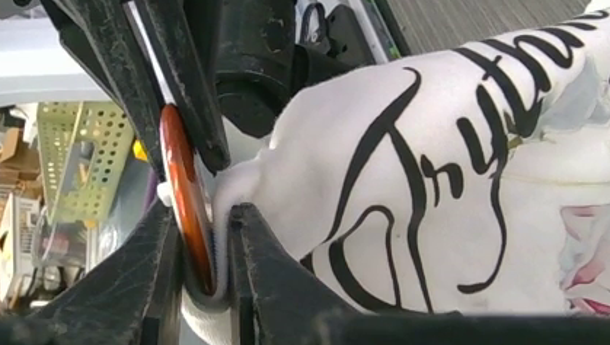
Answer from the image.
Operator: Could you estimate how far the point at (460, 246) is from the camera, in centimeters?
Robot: 16.5 centimeters
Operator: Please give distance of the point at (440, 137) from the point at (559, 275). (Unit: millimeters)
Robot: 54 millimeters
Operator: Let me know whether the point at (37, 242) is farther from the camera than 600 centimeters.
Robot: No
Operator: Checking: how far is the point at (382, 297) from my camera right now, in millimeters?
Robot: 157 millimeters
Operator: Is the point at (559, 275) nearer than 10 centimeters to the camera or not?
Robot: No
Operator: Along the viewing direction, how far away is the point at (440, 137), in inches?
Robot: 6.2 inches
